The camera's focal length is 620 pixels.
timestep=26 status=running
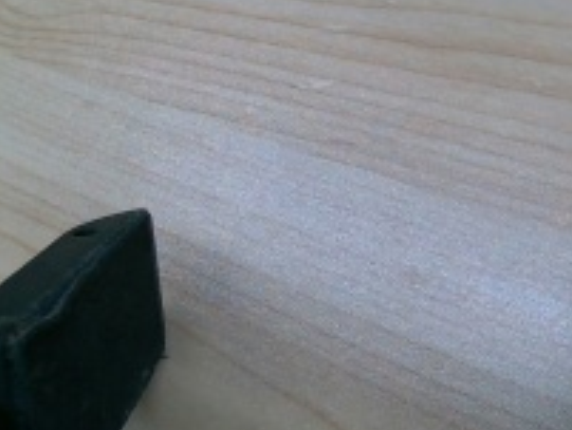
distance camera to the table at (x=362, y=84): 12.3 centimeters.
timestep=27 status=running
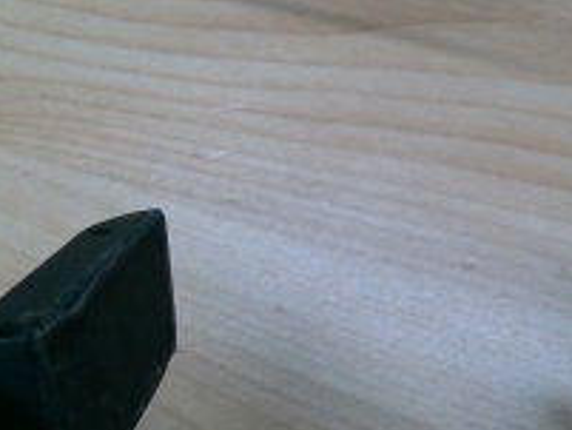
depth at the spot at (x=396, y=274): 12.9 centimeters.
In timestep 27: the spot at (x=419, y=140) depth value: 14.7 centimeters.
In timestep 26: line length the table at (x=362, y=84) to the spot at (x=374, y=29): 1.5 centimeters.
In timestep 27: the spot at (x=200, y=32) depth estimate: 17.6 centimeters.
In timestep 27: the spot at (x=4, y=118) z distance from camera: 16.7 centimeters.
